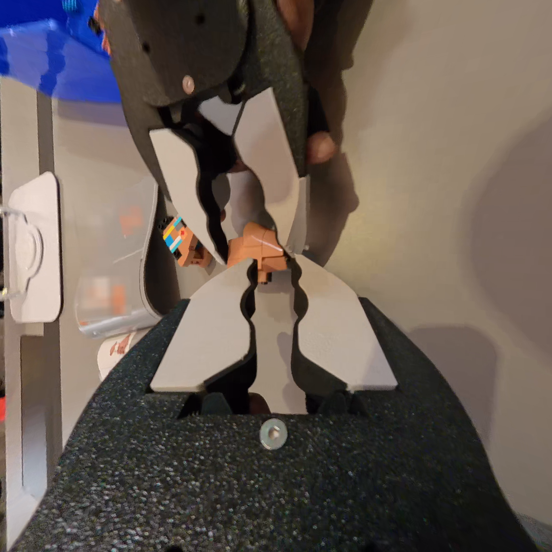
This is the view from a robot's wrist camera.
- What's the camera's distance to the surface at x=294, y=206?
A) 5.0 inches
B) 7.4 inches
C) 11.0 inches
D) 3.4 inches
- A)
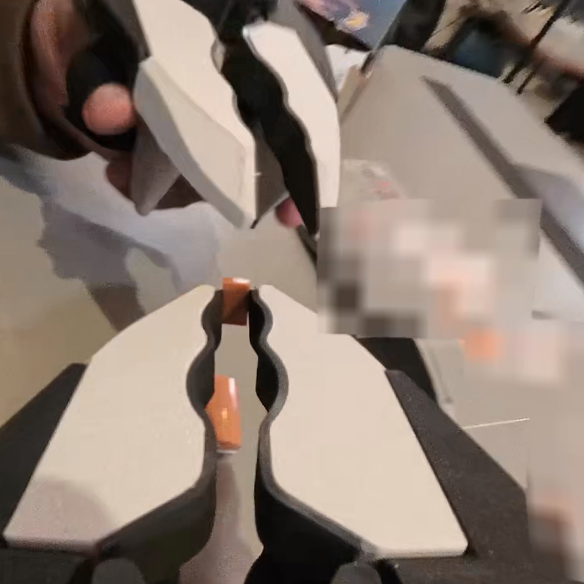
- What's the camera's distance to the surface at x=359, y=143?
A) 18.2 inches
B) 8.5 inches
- A)
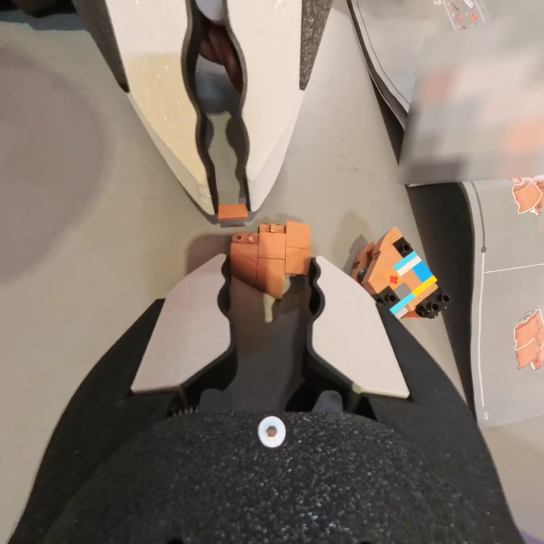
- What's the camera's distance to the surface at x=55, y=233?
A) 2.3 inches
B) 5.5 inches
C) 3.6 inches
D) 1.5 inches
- B)
